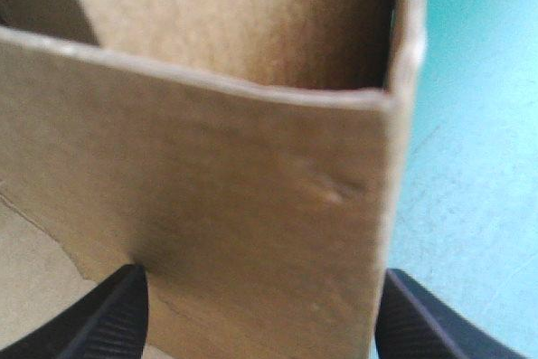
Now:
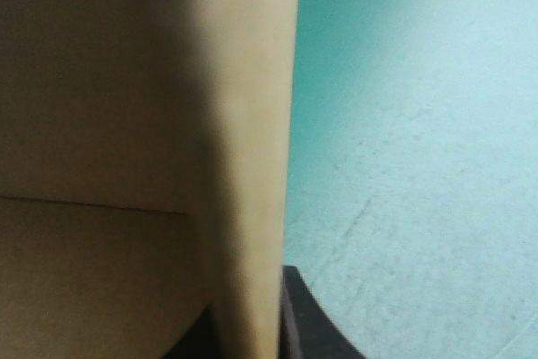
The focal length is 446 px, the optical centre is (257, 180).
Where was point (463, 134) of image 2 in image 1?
[536, 72]
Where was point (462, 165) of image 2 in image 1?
[531, 99]
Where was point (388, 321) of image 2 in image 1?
[445, 217]
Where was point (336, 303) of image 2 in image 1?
[401, 202]
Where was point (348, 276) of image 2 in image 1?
[413, 182]
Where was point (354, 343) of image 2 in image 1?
[414, 231]
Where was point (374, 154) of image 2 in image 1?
[447, 89]
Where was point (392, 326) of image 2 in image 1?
[449, 221]
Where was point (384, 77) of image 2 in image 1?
[464, 25]
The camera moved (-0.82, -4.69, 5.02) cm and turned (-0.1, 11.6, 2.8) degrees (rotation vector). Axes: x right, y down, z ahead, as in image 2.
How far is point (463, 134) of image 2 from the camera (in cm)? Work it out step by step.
Match in image 1: (536, 72)
Lens distortion: small
With the camera's turn undone = (536, 72) rotated by (0.1, -11.6, -2.8) degrees = (418, 71)
Disparity in y = 71 − 134 = -63 px
Pixels from centre = 71 − 180 = -109 px
Depth = (focal length × move down − pixels from centre × move ahead) / disparity = (446 × (-4.69) − (-109) × 5.02) / (-63) = (-2091.74 − (-547.18)) / (-63) = -1544.56 / (-63) = 24.5 cm
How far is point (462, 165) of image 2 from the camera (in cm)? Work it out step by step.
Match in image 1: (531, 99)
Lens distortion: small
With the camera's turn undone = (531, 99) rotated by (0.1, -11.6, -2.8) degrees = (415, 96)
Disparity in y = 96 − 165 = -69 px
Pixels from centre = 96 − 180 = -84 px
Depth = (focal length × move down − pixels from centre × move ahead) / disparity = (446 × (-4.69) − (-84) × 5.02) / (-69) = (-2091.74 − (-421.68)) / (-69) = -1670.06 / (-69) = 24.2 cm
